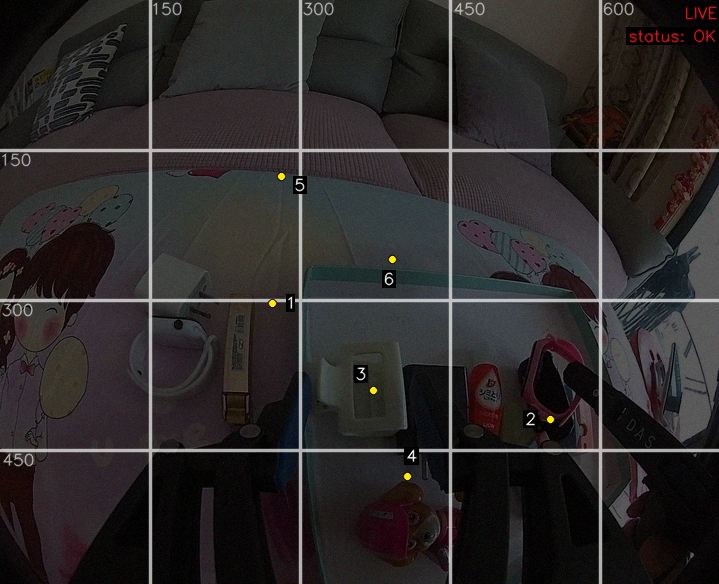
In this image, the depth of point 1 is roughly 18.8 centimeters.
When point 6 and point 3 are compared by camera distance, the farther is point 6.
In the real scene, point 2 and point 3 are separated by 13.6 centimeters, point to point.
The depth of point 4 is 14.1 centimeters.
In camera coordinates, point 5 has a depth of 28.4 centimeters.
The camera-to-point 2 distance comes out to 15.2 centimeters.
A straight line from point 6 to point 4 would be 17.3 centimeters long.
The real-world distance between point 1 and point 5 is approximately 18.0 centimeters.
